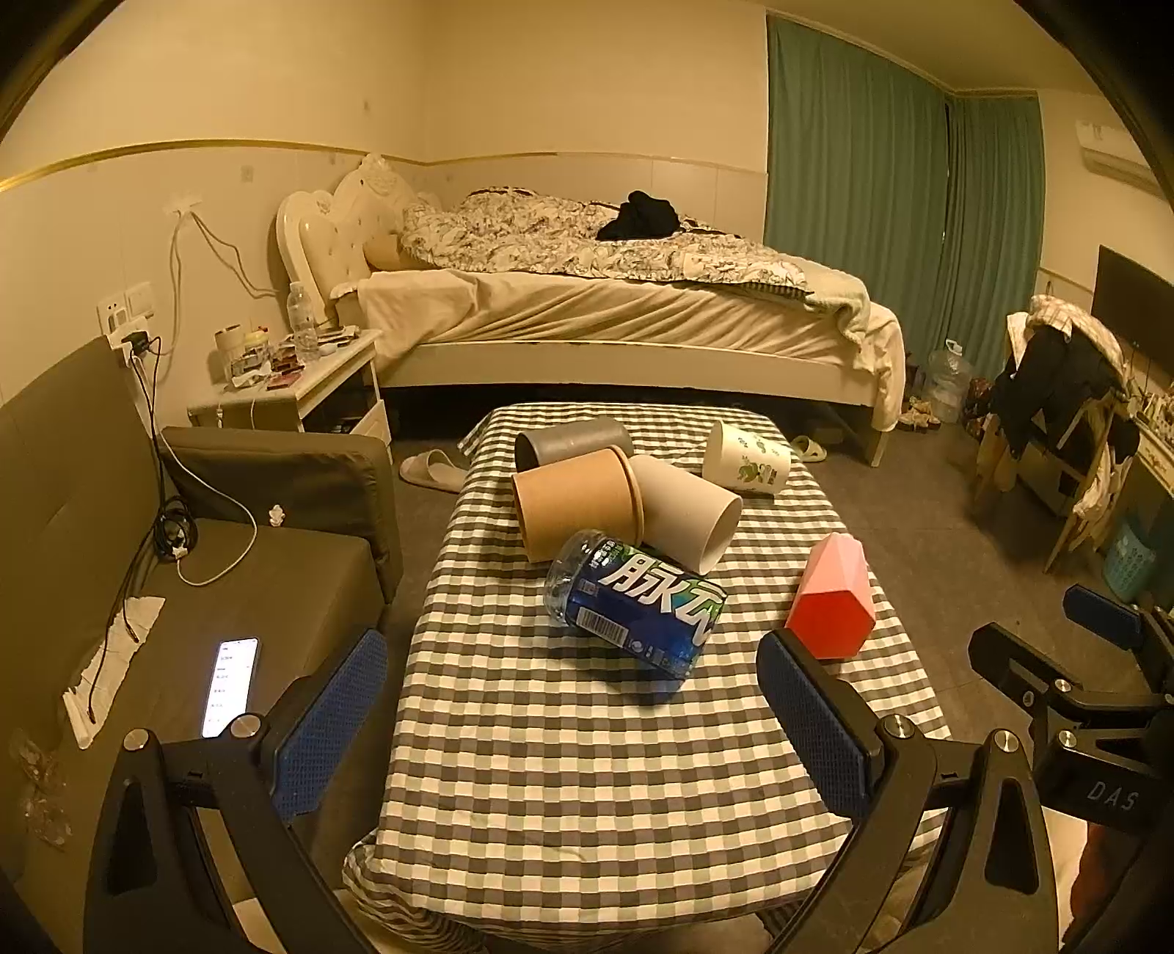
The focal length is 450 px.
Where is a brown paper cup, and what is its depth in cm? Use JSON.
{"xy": [593, 492], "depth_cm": 32.6}
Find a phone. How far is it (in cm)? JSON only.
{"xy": [238, 654], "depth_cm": 46.4}
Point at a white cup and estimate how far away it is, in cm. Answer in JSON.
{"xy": [739, 459], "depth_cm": 40.9}
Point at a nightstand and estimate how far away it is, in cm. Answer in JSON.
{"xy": [287, 409], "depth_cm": 81.5}
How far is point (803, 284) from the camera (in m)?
1.090
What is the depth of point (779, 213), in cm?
214.6
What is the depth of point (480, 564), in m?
0.361
